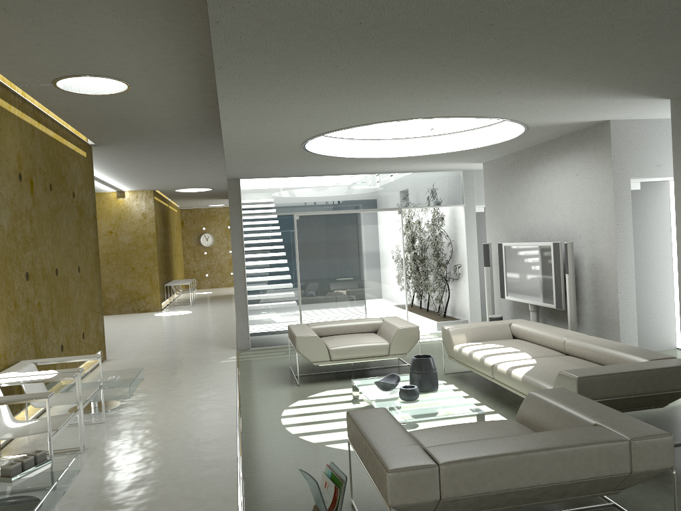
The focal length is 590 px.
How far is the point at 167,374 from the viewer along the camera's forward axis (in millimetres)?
7758

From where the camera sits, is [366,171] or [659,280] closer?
[659,280]

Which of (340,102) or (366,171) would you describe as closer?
(340,102)

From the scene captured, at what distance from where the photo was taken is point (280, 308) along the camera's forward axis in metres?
9.44

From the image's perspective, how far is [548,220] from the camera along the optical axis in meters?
7.31

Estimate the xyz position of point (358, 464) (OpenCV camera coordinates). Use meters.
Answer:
(0.13, 1.51, 4.29)

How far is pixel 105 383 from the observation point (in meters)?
6.08

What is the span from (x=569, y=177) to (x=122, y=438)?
5453mm

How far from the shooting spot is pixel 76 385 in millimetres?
4852

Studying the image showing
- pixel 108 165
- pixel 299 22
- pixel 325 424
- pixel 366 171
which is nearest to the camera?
pixel 299 22

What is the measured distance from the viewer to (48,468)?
373 cm

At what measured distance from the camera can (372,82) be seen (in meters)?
4.07

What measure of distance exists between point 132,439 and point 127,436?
5.2 inches

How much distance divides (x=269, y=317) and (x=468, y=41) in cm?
673

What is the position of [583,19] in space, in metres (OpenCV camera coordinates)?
(1.26, -1.23, 3.07)

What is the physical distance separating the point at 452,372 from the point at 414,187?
149 inches

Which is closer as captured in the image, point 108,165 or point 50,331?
point 50,331

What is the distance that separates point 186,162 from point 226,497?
27.9 feet

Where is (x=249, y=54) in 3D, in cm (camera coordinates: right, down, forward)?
(-52, -113, 332)

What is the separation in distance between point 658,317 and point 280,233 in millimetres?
5441

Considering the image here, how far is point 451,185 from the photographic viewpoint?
32.5 ft

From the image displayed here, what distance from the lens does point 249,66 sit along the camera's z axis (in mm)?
3545

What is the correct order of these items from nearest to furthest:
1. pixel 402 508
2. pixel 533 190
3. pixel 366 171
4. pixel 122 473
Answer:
1. pixel 402 508
2. pixel 122 473
3. pixel 533 190
4. pixel 366 171
